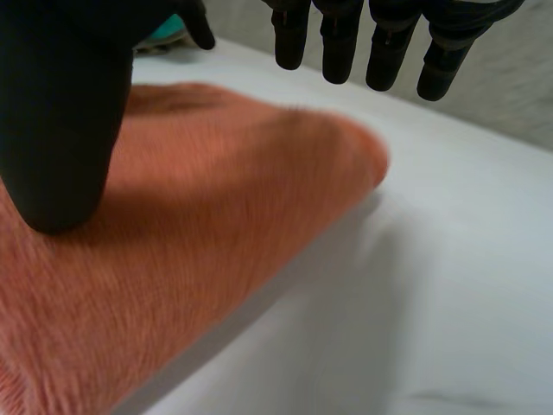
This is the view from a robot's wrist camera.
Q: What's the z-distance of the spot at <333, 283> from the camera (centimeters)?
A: 17.9 centimeters
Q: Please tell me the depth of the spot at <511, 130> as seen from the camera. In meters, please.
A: 0.513 meters
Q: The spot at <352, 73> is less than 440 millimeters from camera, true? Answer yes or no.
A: no
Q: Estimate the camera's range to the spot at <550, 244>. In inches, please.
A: 10.0 inches
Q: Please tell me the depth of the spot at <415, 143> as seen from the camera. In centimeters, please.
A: 39.5 centimeters
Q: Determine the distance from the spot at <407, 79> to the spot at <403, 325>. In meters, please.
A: 0.530 meters
